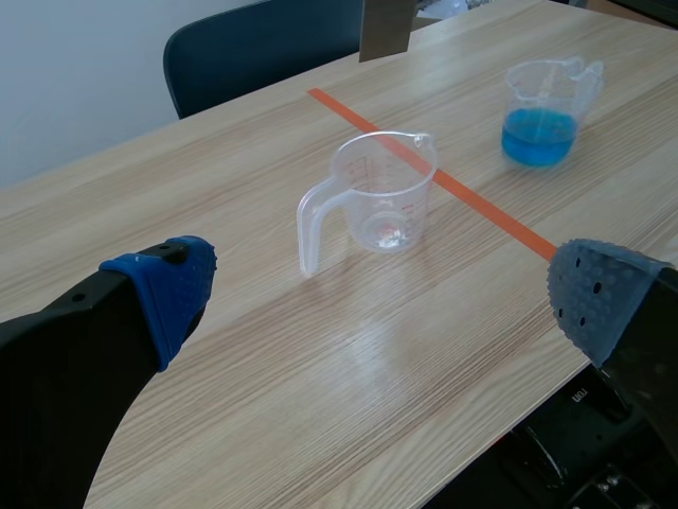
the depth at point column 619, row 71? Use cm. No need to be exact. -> 60 centimetres
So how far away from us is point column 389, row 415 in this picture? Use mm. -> 301 millimetres
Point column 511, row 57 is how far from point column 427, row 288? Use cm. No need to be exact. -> 49 centimetres
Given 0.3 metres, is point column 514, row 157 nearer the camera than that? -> No
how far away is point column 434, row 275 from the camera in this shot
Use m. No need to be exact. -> 0.38 metres
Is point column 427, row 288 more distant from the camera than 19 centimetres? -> Yes
